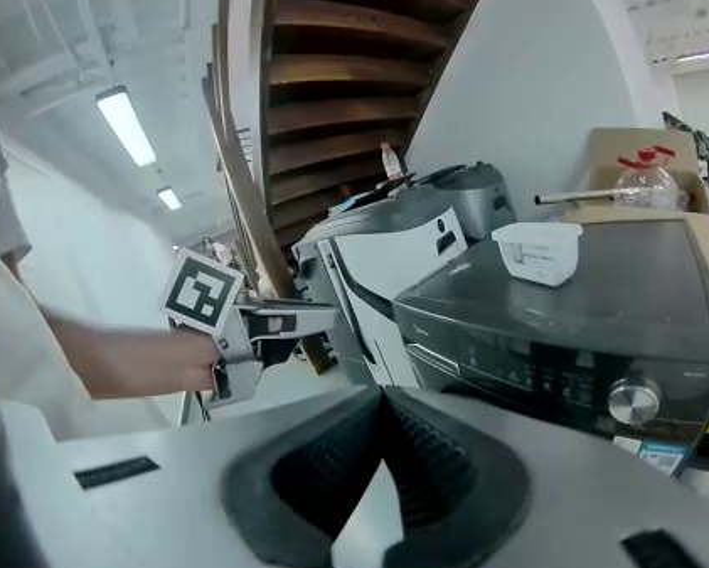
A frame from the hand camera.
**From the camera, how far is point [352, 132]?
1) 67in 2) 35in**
1

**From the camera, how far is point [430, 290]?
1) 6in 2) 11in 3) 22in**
3

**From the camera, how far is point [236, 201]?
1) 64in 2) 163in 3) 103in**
1

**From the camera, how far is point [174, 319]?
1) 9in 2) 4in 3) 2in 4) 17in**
1

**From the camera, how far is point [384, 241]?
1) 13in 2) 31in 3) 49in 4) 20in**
2

